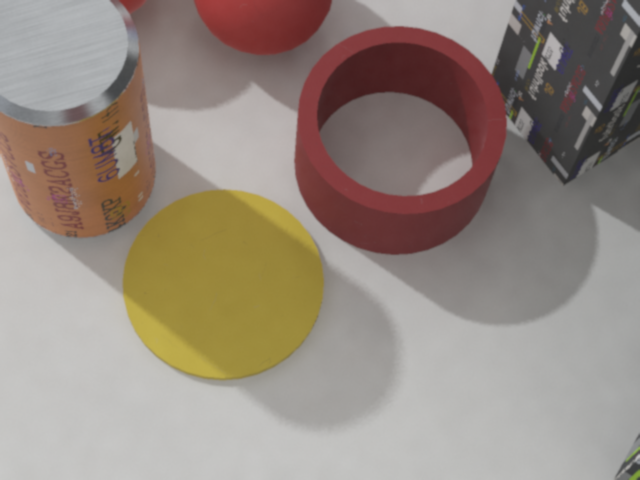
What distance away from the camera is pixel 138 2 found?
67.1 cm

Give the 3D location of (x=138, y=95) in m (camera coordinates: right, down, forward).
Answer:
(-0.073, -0.058, 0.578)

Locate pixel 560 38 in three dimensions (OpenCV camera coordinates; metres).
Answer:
(0.101, -0.085, 0.604)

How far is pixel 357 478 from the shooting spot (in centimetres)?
62.2

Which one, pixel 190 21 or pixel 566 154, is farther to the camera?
pixel 190 21

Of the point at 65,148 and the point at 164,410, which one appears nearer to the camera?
the point at 65,148

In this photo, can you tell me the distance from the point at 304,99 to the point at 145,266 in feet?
0.34

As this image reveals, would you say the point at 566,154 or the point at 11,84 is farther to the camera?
the point at 566,154

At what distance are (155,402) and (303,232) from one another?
0.338 ft

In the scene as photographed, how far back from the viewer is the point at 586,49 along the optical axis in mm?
590

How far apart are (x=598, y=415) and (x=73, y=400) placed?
23.2 centimetres

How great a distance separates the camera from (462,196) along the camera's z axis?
2.043 feet

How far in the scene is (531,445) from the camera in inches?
24.87

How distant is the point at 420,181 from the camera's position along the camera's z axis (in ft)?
2.22

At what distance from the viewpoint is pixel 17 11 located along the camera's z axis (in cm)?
56.2

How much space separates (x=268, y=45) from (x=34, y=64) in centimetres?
14.3

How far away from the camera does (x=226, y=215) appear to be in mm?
662
